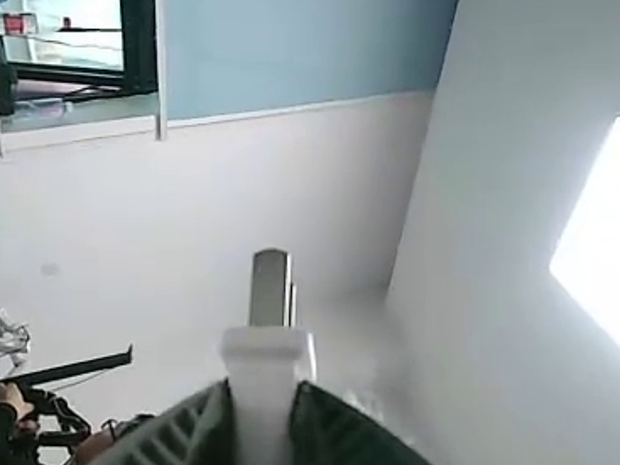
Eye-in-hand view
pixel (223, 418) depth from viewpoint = 4.5 in.
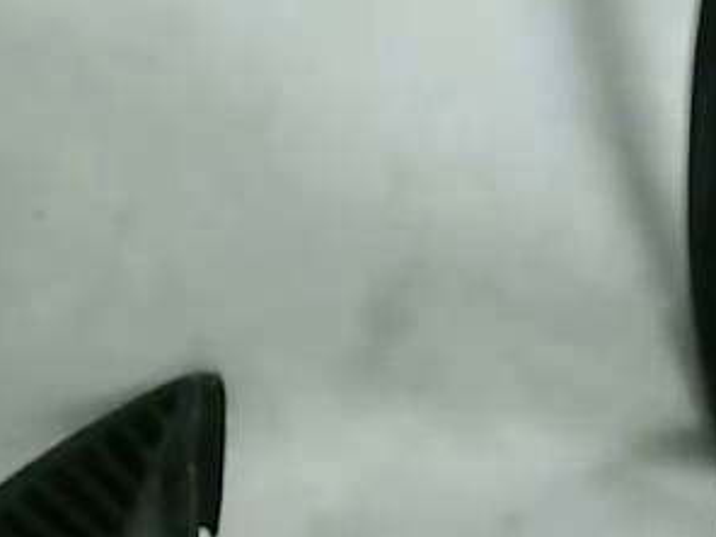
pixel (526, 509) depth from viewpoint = 5.3 in.
